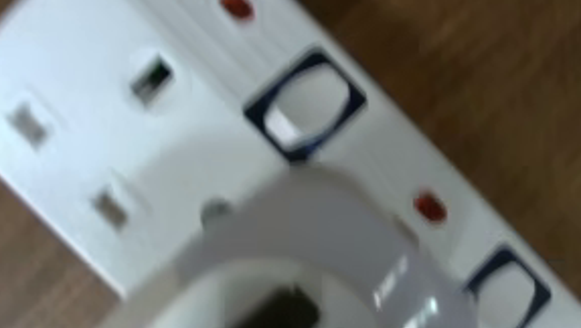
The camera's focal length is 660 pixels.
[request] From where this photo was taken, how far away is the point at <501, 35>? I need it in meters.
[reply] about 0.145 m
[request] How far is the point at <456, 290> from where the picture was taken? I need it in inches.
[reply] about 4.0 in
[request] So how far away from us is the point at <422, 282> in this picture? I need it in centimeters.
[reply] about 9.7 cm
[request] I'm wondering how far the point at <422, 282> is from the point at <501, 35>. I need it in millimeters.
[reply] about 72 mm
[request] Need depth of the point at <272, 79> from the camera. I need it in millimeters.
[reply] about 133 mm
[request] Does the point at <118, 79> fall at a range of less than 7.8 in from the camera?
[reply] yes
